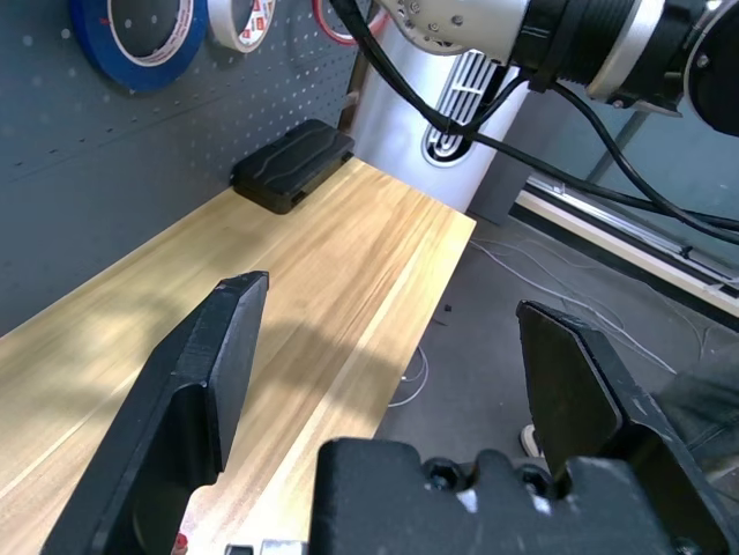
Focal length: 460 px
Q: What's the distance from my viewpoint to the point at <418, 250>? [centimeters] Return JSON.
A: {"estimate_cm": 60.0}
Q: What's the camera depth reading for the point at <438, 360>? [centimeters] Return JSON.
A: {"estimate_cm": 126.0}
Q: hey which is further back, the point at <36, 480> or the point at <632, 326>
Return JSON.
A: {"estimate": "point at <632, 326>"}
